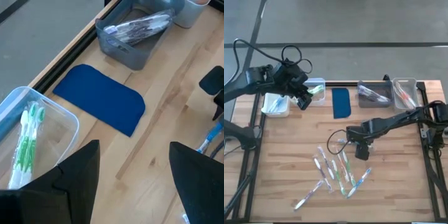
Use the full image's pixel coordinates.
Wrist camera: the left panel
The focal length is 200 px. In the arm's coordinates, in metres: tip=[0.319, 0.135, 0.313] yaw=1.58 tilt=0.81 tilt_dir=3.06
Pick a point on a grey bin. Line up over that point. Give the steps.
Grey bin: at (128, 55)
Where the gripper would land: (109, 194)
Gap right in the image ≈ 0.035 m
Gap up in the image ≈ 0.280 m
Image right, in the arm's axes = (cos(yaw), sin(yaw)) = (cos(1.58), sin(1.58)) = (-0.009, 1.000)
Image up, in the arm's axes = (-sin(yaw), cos(yaw)) = (-1.000, -0.009)
Move = gap right × image right + gap up × image up = 0.035 × (-0.009, 1.000) + 0.280 × (-1.000, -0.009) = (-0.280, 0.032) m
Goal = tip + move = (0.319, 0.135) + (-0.280, 0.032) = (0.039, 0.167) m
Length of the move = √((-0.280)² + 0.032²) = 0.282 m
Lined up to begin with (within 0.02 m)? 0.282 ≥ 0.02, so no
